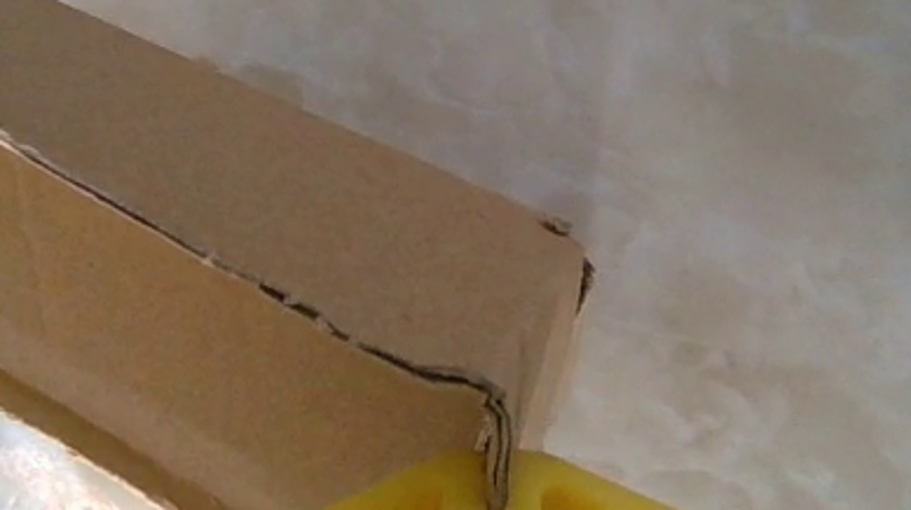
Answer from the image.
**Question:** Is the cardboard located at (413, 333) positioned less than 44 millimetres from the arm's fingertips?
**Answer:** Yep

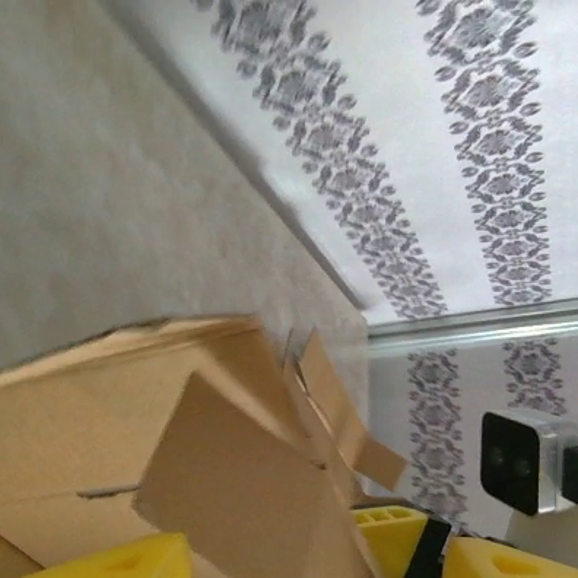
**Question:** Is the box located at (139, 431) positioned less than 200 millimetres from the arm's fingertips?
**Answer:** Yep

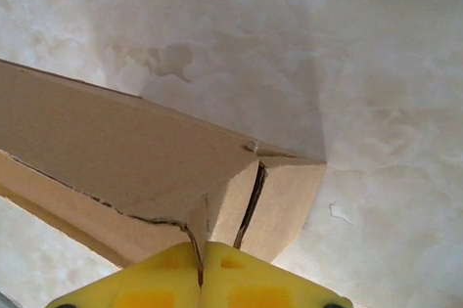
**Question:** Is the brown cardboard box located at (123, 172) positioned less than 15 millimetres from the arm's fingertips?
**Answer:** Nope

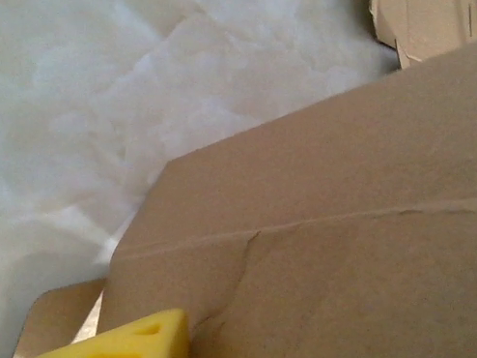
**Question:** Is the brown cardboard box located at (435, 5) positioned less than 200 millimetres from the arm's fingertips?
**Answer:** Nope

